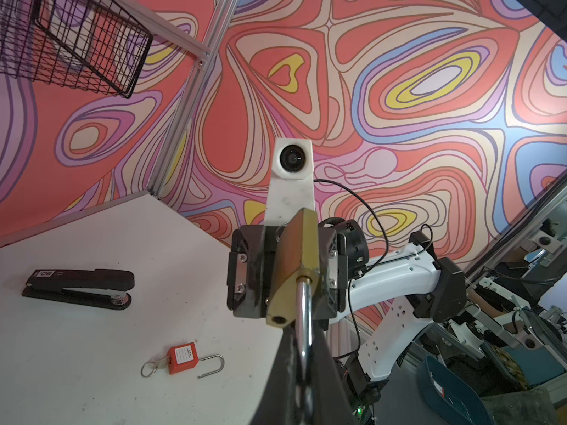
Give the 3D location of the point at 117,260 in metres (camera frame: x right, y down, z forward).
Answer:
(-0.376, 0.101, 0.573)

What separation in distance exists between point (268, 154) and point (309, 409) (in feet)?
2.399

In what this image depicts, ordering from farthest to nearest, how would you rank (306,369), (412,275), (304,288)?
(412,275) > (304,288) > (306,369)

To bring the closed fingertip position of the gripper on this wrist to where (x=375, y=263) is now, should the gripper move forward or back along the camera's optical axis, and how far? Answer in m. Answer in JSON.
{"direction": "forward", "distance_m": 0.260}

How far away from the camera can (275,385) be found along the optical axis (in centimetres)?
6.7

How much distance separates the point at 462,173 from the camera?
2.137 ft

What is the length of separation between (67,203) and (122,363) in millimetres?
390

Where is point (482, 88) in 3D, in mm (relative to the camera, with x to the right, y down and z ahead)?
(521, -302, 580)

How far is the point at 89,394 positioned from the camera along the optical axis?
38.2cm

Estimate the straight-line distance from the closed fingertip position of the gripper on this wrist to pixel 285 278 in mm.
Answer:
26

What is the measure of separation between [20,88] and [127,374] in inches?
18.32

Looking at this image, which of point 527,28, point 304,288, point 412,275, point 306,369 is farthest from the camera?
point 527,28

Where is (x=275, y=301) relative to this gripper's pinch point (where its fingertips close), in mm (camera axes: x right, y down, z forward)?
(-10, -9, 22)

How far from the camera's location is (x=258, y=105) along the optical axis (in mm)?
720

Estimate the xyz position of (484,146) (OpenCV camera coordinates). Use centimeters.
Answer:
(56.1, -17.2, 62.0)

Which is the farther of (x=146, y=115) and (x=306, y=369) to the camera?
(x=146, y=115)

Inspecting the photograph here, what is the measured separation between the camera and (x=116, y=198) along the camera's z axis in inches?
29.45

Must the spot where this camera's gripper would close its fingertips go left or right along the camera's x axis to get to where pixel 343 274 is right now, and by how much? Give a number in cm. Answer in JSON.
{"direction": "right", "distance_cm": 4.7}

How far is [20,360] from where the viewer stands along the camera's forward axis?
37.4 centimetres

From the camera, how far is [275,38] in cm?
66.0

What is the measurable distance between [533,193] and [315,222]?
871 mm

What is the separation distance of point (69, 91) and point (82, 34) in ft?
0.337

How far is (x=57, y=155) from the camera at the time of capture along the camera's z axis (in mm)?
518

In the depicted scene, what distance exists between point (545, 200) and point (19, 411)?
1.141 meters

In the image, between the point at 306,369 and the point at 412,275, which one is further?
the point at 412,275

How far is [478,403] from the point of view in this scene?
770mm
